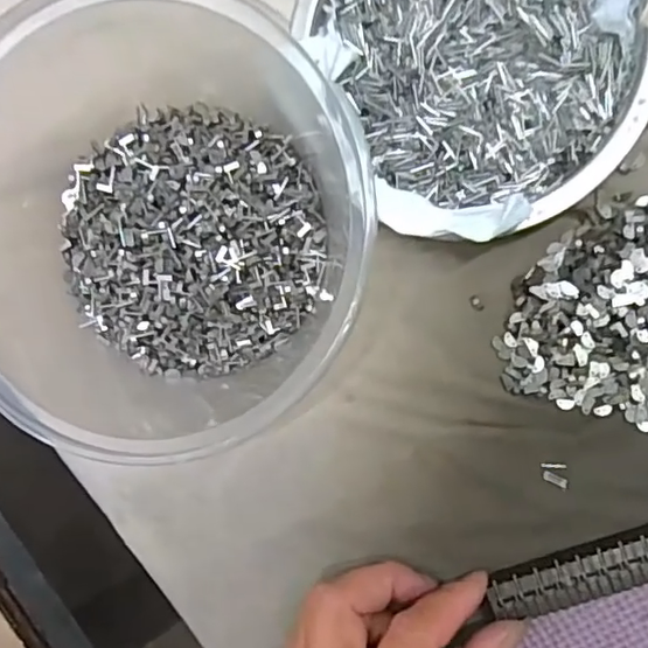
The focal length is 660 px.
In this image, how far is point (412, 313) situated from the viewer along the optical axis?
0.254m

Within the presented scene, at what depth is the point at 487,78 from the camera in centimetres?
24.6

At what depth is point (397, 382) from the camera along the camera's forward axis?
0.254 m

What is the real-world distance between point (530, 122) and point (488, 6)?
4.3 centimetres

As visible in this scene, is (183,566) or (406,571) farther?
(183,566)

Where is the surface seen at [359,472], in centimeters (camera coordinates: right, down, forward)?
(1.4, 5.9, 25.6)

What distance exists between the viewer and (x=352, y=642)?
0.226 meters

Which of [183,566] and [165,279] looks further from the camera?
[183,566]

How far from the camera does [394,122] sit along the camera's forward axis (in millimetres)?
251

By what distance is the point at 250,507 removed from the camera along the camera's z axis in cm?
26.4

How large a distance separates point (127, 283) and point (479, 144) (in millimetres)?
138

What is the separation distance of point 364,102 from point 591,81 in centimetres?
7.9

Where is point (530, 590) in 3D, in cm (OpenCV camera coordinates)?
(7.8, 10.0, 24.3)

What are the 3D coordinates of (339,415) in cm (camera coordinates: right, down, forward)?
(0.6, 3.6, 25.7)

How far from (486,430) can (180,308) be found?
0.414ft

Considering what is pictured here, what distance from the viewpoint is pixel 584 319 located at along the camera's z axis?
24.5 centimetres

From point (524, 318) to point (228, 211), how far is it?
11.7cm

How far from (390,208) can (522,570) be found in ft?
0.468

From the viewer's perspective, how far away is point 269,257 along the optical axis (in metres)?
0.254

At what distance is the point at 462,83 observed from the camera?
0.247 meters
